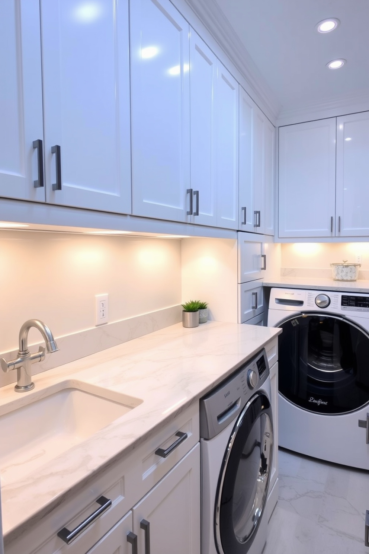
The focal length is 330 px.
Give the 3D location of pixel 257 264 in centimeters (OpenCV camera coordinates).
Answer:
(50, -9, 226)

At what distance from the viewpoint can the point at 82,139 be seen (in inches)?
35.9

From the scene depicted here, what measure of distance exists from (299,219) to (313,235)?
0.55 ft

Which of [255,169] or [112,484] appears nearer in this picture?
[112,484]

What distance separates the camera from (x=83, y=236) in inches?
53.2

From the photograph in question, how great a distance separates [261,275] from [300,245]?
78 cm

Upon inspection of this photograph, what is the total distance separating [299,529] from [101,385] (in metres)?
1.39

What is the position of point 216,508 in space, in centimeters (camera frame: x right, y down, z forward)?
(10, 76, 109)

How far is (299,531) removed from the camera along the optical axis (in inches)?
65.2

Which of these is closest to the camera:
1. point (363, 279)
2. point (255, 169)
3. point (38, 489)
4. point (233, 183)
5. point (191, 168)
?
point (38, 489)

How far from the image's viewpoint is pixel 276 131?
2639 millimetres

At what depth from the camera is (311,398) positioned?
218cm

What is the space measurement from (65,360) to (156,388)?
42 centimetres

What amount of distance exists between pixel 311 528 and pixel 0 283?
1.86 m

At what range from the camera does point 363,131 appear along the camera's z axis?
7.74 ft

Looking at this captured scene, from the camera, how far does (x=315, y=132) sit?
251 cm

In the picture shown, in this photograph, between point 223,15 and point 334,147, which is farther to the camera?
point 334,147

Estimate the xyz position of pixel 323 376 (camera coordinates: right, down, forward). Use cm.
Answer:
(90, 64, 215)

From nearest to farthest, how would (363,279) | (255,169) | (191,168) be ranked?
1. (191,168)
2. (255,169)
3. (363,279)

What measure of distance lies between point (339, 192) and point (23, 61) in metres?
2.29

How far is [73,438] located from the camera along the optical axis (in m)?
1.07

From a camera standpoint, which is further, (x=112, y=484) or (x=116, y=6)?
(x=116, y=6)

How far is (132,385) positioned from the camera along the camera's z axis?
106 cm
